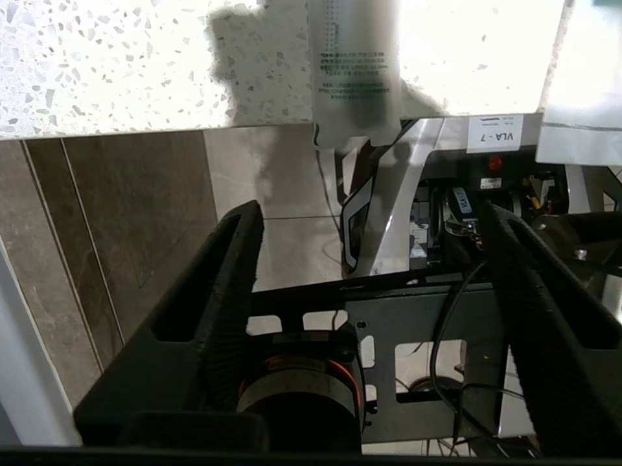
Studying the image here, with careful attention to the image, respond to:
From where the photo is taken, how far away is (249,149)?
3.422ft

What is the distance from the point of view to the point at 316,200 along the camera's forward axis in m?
1.086

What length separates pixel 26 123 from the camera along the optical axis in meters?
0.188

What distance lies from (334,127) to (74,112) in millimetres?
110

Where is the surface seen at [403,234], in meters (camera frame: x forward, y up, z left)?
(0.840, -0.003, -0.188)

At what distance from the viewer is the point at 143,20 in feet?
0.555

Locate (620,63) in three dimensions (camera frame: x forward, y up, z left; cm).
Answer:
(15.7, 6.6, -12.0)

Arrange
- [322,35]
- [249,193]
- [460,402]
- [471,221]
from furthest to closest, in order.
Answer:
1. [249,193]
2. [471,221]
3. [460,402]
4. [322,35]

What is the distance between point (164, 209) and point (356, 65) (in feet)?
2.277

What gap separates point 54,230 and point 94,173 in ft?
0.365

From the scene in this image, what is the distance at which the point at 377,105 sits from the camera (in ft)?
0.529

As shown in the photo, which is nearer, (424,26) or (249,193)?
(424,26)

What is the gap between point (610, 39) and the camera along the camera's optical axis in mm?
155

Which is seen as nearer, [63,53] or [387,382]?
[63,53]

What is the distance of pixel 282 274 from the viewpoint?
3.876 feet

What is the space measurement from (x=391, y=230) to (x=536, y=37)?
67.5cm

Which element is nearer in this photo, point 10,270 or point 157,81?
point 157,81

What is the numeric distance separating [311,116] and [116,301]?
1.748 feet

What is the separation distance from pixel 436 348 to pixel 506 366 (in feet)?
0.182

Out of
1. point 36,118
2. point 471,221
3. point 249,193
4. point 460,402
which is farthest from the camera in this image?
point 249,193

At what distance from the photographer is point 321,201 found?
3.572 ft

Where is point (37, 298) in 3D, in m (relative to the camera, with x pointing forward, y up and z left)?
(0.527, -0.078, 0.325)

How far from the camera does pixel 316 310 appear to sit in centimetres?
30.3
